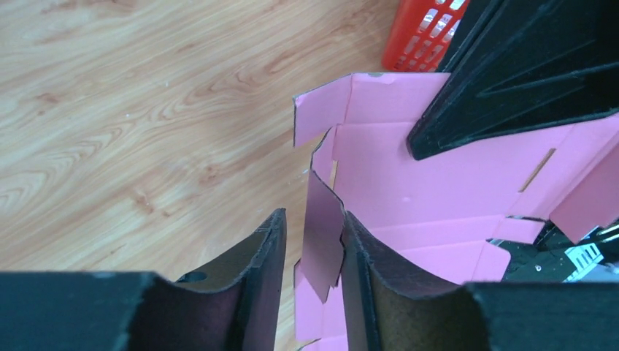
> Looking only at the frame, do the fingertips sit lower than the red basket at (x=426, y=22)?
Yes.
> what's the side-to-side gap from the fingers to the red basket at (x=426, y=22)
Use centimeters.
Right: 12.0 centimetres.
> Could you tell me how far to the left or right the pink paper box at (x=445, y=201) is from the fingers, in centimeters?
Right: 7.6 centimetres.
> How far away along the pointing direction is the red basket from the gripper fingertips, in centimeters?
26.2 centimetres.
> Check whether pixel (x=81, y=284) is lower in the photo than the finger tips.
Yes.
